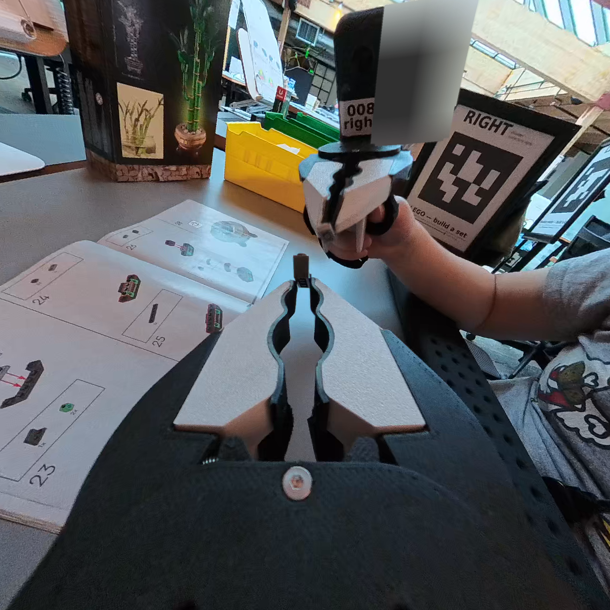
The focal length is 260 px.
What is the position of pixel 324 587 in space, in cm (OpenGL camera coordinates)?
(0.3, -4.3, -3.8)

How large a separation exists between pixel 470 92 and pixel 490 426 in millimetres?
650

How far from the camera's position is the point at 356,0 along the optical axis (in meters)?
4.846

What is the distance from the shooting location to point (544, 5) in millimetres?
4432

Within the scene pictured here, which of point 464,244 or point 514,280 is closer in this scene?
point 514,280

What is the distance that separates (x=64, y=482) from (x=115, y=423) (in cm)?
3.3

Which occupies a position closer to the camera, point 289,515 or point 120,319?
point 289,515

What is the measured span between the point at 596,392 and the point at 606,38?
8.108m

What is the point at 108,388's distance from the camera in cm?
16.8

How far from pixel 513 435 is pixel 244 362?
0.969 feet

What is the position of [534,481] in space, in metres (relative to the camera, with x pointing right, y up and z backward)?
(0.192, -0.147, -0.214)

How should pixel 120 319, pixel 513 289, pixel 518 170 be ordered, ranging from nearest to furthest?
pixel 120 319 < pixel 513 289 < pixel 518 170

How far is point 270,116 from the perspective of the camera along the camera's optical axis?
0.785m

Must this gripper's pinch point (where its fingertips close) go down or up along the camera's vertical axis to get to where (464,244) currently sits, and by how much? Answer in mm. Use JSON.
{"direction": "up", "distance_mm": 139}

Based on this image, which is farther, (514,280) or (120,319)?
(514,280)

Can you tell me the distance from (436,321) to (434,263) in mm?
86

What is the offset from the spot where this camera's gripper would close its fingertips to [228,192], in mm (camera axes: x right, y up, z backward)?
(-150, 208, -351)

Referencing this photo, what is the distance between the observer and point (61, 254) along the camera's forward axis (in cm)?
22.6

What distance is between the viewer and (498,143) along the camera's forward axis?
0.543 metres

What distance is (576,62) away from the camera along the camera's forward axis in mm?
4364

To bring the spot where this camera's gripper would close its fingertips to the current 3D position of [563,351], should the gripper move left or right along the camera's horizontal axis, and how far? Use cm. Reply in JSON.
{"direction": "right", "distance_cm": 30.4}

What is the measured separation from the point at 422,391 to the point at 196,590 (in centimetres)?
6.3

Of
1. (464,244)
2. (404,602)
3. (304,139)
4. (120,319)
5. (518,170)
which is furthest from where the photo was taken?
(304,139)

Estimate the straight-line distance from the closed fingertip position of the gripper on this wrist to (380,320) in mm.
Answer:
235

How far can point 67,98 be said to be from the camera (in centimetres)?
173.5

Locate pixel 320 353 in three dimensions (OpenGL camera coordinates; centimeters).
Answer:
(1.6, -5.1, -26.5)

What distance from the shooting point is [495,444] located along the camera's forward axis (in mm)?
228
